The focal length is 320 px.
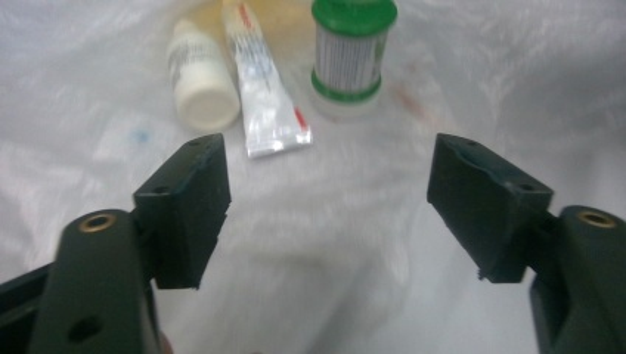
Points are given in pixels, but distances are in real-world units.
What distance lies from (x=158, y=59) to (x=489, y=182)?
0.669 feet

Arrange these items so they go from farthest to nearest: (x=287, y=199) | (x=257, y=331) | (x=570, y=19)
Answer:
(x=570, y=19) > (x=287, y=199) > (x=257, y=331)

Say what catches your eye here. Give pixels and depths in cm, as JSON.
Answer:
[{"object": "green-capped bottle", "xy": [347, 47], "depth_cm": 14.7}, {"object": "tube", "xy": [266, 89], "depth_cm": 18.0}]

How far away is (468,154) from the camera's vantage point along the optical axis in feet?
0.295

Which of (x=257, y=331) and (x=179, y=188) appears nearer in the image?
(x=179, y=188)

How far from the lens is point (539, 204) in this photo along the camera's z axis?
7.2 centimetres

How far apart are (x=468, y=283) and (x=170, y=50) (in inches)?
7.64

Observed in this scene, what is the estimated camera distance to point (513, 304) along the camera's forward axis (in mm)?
127

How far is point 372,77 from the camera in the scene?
0.164 metres

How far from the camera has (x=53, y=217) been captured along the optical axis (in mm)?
141

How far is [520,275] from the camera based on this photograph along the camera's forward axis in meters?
0.079

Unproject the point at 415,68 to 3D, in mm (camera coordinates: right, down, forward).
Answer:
(66, -70, 206)

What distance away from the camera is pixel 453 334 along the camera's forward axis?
0.396ft

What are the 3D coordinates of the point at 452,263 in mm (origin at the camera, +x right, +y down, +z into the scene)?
(59, 37, 136)

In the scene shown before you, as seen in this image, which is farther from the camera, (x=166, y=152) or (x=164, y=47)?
(x=164, y=47)

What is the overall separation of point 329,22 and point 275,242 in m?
0.100

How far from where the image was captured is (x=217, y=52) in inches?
7.23

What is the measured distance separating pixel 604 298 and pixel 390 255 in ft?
0.286
